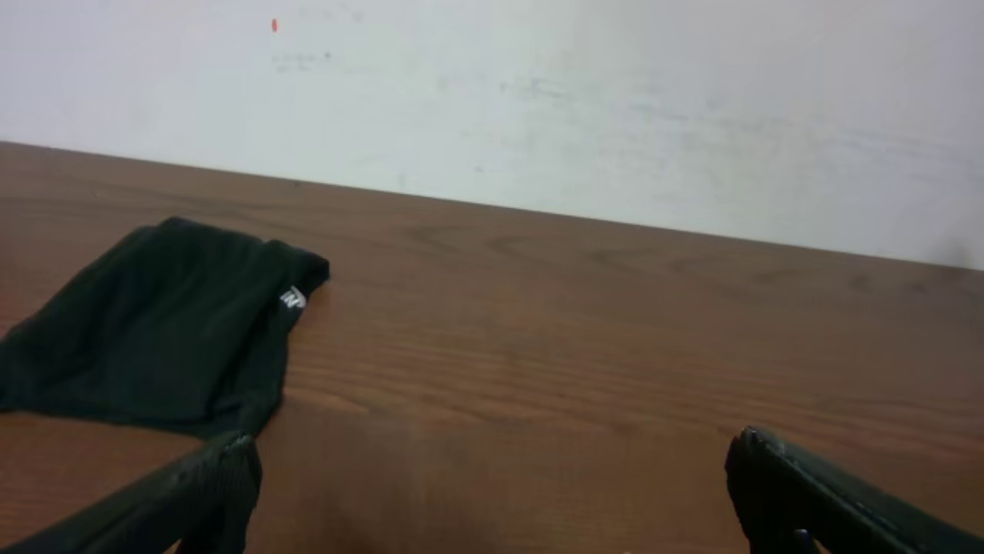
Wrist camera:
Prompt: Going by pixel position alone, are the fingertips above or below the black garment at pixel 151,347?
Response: below

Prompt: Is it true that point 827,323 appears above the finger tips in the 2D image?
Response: yes

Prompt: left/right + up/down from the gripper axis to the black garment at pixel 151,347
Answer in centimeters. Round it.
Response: 21 cm to the left, 10 cm down

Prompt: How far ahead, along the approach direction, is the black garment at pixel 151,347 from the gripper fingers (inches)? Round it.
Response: 7 in

